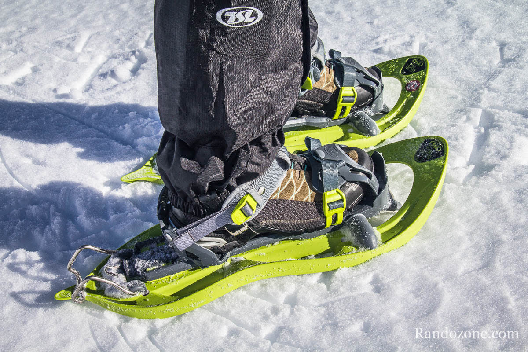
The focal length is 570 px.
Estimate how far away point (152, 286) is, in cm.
81.4
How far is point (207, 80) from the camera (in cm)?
62.2
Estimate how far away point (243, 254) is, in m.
0.83
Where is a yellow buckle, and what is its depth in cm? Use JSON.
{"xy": [336, 211], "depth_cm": 80.3}
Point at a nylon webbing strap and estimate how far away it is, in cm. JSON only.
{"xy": [230, 204], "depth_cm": 72.5}
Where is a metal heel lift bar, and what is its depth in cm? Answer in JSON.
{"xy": [82, 282], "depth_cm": 77.3}
